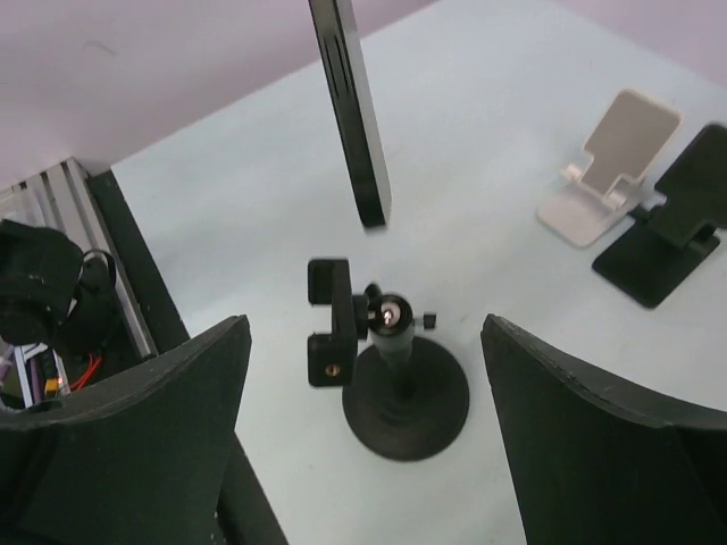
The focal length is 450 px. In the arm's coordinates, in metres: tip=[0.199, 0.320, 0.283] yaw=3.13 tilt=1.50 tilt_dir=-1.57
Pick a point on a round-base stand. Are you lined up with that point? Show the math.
Round-base stand: pixel (407, 426)
Spot straight below the gripper: (410, 477)
Gap right in the image ≈ 0.000 m
Gap up in the image ≈ 0.039 m
Image right, in the arm's axes = (cos(yaw), sin(yaw)) = (cos(3.13), sin(3.13)) = (-1.000, 0.012)
Image up, in the arm's axes = (-sin(yaw), cos(yaw)) = (-0.012, -1.000)
Move = gap right · image right + gap up · image up = 0.000 · (-1.000, 0.012) + 0.039 · (-0.012, -1.000) = (0.000, -0.039) m
Target = tip + move = (0.199, 0.320) + (0.000, -0.039) = (0.199, 0.281) m
Length of the move = √(0.000² + (-0.039)²) = 0.039 m
Lined up (within 0.02 m)? 0.039 ≥ 0.02, so no
